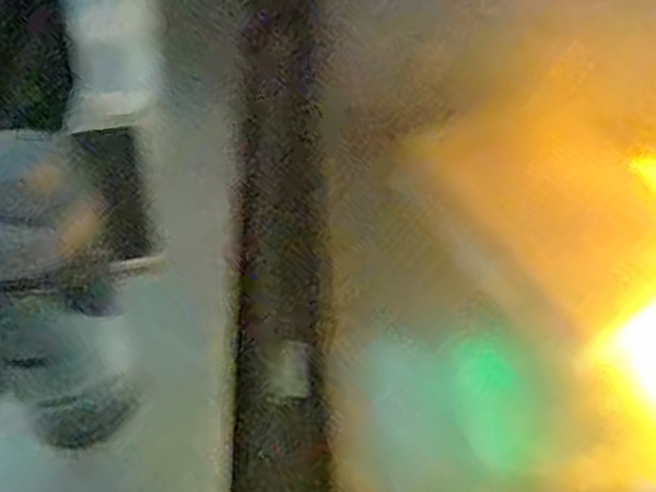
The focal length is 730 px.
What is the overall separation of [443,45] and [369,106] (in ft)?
0.491

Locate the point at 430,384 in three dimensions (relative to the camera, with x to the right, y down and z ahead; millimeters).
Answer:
(241, 331, 1827)

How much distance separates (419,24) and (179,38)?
0.550m

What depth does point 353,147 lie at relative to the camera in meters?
1.256

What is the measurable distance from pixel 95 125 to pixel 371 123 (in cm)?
61.7

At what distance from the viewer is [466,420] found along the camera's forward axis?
1794mm

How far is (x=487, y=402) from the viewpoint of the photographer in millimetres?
1775

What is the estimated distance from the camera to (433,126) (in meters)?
1.254

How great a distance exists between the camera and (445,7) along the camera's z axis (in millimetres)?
1119

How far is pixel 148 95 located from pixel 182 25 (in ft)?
0.268

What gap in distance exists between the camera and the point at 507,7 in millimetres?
1136

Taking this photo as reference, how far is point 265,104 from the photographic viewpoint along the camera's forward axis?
2.599 ft

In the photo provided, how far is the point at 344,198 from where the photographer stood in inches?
51.12

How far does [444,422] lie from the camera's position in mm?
1805

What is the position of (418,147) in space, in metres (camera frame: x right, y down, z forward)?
(0.154, -0.173, 1.277)

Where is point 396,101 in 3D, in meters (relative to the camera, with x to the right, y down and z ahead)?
(0.111, -0.241, 1.210)
